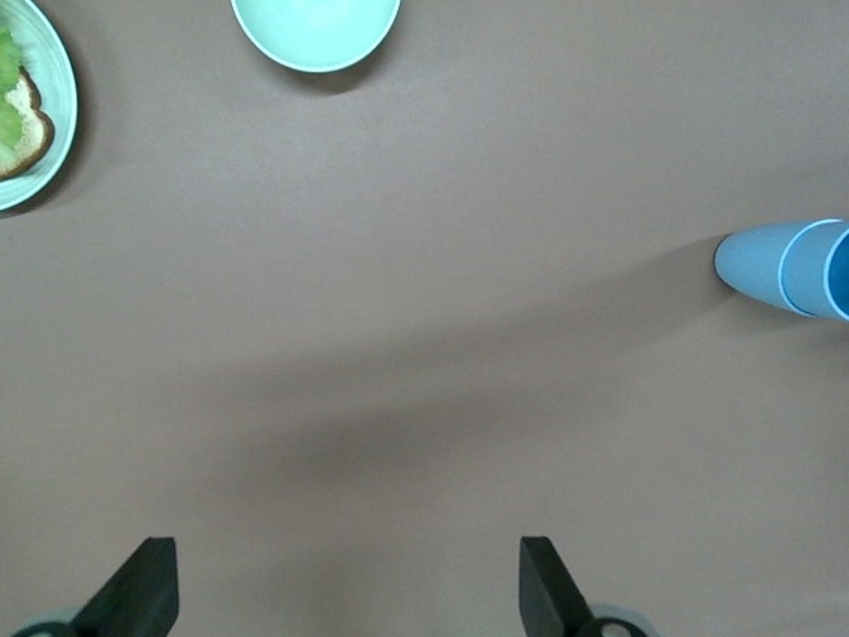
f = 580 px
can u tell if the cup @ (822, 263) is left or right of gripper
Right, judging by the image.
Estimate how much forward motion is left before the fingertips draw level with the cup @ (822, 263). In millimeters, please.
258 millimeters ahead.
